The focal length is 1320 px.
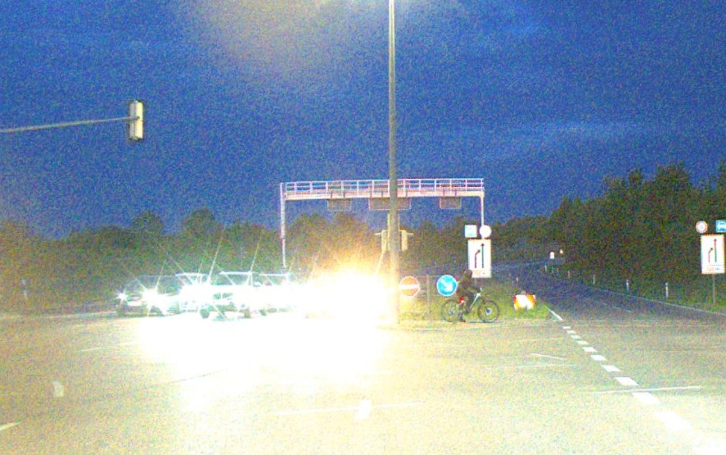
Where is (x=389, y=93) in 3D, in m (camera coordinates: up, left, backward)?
(4.09, -0.87, -42.62)

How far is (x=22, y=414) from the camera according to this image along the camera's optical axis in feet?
50.8

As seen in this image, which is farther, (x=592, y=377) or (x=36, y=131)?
(x=36, y=131)

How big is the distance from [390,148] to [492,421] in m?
28.5

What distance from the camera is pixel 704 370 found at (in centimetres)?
2238

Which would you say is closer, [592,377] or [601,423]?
[601,423]

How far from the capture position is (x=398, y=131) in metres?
42.6

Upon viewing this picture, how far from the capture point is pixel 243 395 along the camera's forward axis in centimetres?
1787

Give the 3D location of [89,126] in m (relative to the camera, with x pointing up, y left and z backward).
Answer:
(3.00, 8.53, -43.29)

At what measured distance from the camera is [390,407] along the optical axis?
16009mm

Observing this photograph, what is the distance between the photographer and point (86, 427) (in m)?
14.0

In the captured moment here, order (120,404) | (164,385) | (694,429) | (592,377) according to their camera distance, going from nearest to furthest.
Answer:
(694,429)
(120,404)
(164,385)
(592,377)

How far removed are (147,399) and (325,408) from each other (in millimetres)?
2702

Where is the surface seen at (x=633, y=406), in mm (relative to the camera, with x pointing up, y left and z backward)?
(-2117, -3351, -16132)

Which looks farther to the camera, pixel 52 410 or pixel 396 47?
pixel 396 47

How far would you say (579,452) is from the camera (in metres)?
11.6

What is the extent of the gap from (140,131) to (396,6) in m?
9.00

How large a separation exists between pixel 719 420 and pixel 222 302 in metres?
36.2

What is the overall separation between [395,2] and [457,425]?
30.4 m

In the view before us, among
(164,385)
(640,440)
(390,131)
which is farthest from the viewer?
(390,131)

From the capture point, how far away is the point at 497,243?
7297 cm

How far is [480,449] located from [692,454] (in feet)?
6.32

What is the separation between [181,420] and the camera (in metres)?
14.8
